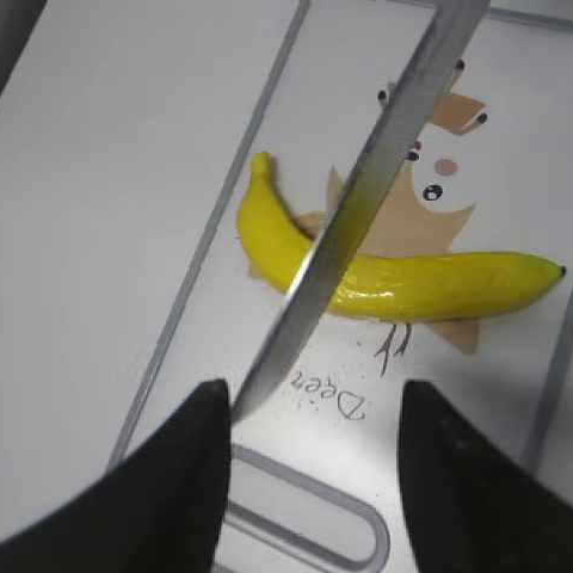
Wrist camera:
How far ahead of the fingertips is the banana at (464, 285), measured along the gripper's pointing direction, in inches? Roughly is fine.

Approximately 7in.

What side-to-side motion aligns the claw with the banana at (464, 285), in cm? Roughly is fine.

Maybe 8cm right.

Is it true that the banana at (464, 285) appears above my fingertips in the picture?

Yes.

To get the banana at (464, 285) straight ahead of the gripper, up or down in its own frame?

You'd move down.

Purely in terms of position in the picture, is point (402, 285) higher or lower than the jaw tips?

In the picture, point (402, 285) appears higher than the jaw tips.

